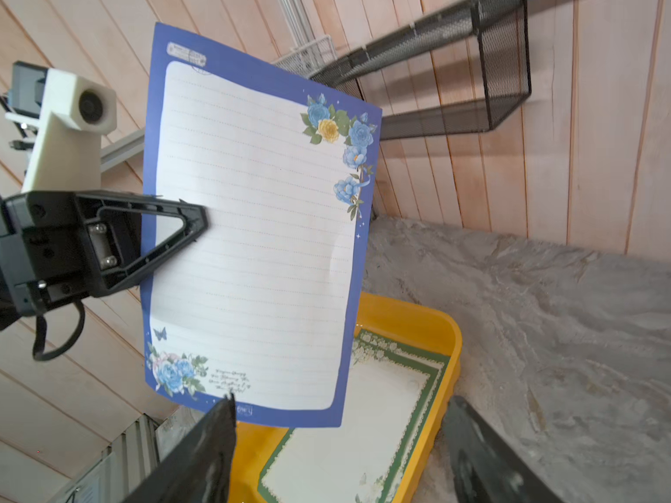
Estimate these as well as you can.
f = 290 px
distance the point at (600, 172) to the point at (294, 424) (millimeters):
533
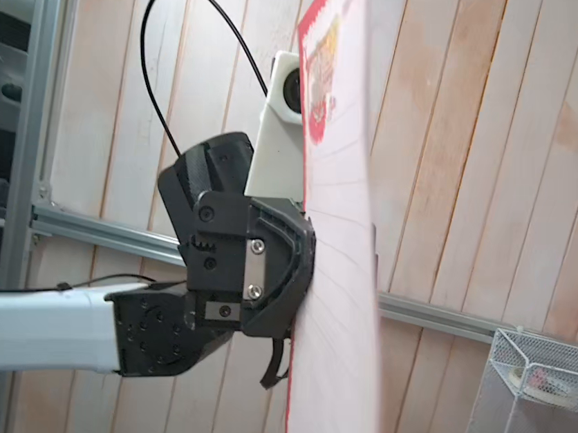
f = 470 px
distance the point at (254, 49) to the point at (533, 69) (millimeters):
395
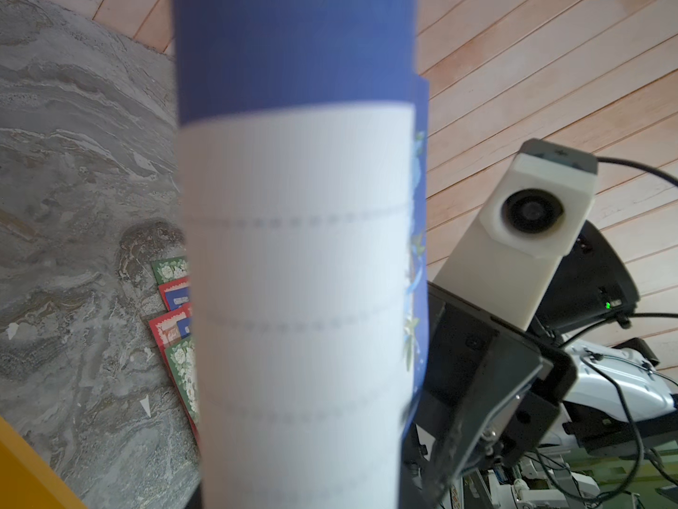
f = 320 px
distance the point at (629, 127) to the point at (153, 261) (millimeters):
829
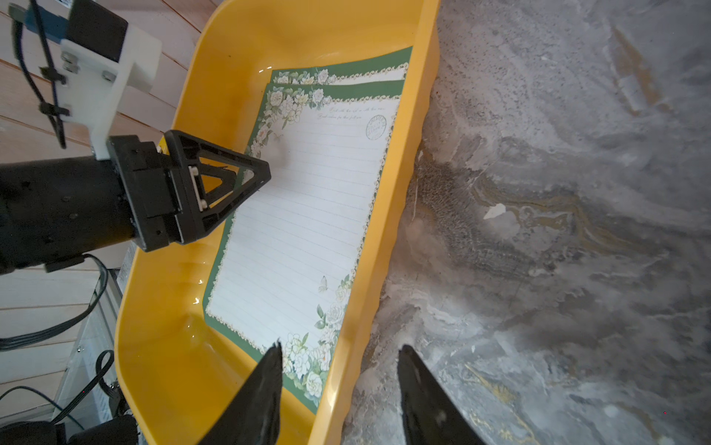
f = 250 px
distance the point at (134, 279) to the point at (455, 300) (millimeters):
279
